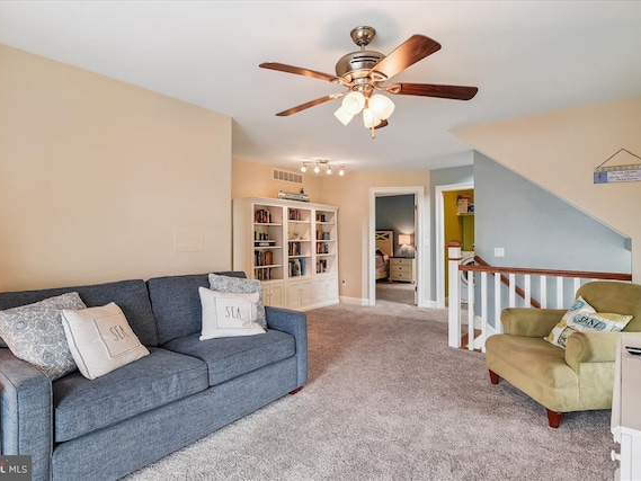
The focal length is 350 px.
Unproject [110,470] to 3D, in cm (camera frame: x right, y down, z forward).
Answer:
(-100, 109, 165)

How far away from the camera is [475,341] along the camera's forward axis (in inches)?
153

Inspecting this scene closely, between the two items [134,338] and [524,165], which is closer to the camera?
[134,338]

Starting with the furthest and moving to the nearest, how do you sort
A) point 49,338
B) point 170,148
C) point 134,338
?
point 170,148 → point 134,338 → point 49,338

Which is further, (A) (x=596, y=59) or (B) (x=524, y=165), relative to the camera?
(B) (x=524, y=165)

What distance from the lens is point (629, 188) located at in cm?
305

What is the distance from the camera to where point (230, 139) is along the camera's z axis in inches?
135

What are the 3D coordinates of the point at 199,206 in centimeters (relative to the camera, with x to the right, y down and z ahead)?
(-110, -31, 318)

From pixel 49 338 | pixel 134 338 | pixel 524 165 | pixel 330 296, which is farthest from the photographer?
pixel 330 296

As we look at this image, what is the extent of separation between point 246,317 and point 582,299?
2546 mm

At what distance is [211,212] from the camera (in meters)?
3.28

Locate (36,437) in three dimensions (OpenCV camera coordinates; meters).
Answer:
(-1.17, 0.81, 1.43)

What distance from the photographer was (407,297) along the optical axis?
23.2 ft

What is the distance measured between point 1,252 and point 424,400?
9.64 feet

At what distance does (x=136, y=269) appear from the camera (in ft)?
8.96

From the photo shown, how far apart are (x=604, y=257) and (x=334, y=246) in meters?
3.98

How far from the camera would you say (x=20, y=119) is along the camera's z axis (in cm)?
217

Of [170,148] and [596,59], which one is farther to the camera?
[170,148]

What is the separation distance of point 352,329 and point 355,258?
2.08m

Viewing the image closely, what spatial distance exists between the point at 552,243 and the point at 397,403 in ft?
8.77

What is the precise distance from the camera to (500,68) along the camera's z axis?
2.48 metres

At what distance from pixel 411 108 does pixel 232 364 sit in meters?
2.65

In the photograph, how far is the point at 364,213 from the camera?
21.1 feet
